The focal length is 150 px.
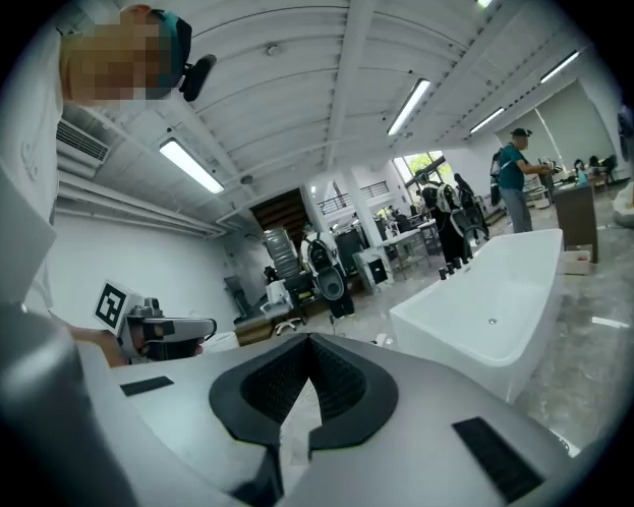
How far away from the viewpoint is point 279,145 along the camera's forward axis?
219.7 cm

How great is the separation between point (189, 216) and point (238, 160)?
1476 mm

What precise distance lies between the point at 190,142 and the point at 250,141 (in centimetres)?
84.2

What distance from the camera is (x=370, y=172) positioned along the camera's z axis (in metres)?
4.487

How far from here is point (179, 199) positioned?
2090mm

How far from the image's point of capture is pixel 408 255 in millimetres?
3280

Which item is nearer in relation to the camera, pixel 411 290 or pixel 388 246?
pixel 411 290

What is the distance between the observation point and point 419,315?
74.4cm

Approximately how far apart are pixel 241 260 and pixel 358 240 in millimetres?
3464

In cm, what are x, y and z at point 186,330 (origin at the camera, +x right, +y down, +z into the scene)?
(-18.0, 10.6, 15.8)

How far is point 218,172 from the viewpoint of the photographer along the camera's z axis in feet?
6.822

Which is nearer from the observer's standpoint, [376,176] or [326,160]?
[326,160]

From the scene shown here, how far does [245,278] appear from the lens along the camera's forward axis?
4452 mm

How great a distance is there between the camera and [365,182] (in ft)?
14.759

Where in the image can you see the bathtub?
(499, 299)

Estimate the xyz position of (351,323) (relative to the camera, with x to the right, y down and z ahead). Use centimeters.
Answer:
(50.2, 100.4, 206.8)

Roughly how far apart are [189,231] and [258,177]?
5.967ft

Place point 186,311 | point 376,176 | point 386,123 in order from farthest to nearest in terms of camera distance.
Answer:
point 376,176, point 386,123, point 186,311
